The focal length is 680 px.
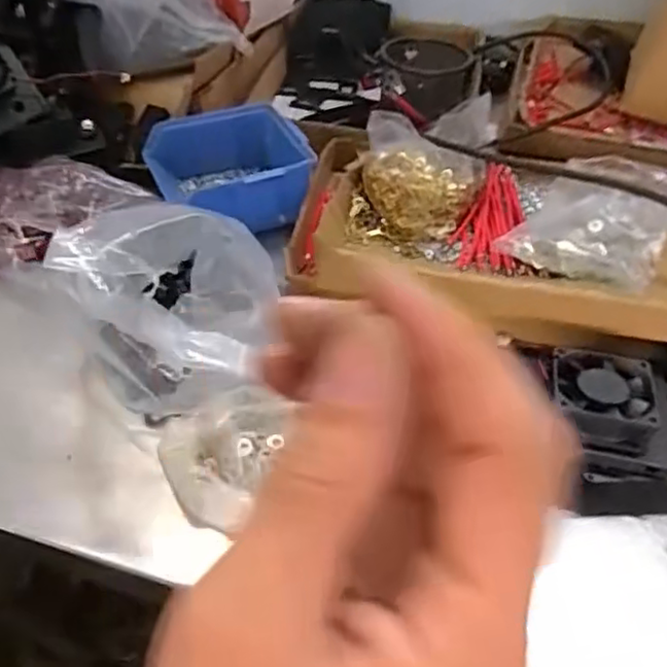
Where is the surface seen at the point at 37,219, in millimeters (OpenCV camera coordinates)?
(-263, -100, 596)

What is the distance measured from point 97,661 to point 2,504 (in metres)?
0.533

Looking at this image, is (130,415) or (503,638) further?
(130,415)

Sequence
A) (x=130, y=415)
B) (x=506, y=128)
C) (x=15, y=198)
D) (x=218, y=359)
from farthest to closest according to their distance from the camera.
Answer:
1. (x=506, y=128)
2. (x=15, y=198)
3. (x=130, y=415)
4. (x=218, y=359)

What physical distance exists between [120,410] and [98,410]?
18 mm

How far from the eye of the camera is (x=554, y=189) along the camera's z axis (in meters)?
0.617

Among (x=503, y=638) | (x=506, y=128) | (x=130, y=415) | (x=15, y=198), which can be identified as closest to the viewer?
(x=503, y=638)

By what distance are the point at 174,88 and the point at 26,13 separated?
0.155m

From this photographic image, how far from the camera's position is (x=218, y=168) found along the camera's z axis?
686mm

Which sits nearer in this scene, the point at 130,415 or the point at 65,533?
the point at 65,533

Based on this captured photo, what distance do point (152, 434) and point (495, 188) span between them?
0.388 meters

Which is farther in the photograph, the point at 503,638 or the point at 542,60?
the point at 542,60

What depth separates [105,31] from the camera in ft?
2.328

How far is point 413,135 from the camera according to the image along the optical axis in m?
0.651

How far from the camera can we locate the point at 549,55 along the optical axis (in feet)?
2.763

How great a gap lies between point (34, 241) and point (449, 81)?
1.564ft

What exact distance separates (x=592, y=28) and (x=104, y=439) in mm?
719

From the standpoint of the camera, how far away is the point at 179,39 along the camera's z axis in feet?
2.431

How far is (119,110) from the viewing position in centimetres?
69.8

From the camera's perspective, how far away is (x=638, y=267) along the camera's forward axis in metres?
0.587

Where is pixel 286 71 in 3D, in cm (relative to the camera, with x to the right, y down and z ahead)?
(-6.1, -32.7, 87.6)

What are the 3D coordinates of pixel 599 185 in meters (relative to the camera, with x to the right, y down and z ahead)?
(0.226, -0.125, 0.612)

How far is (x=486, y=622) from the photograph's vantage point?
0.114 metres
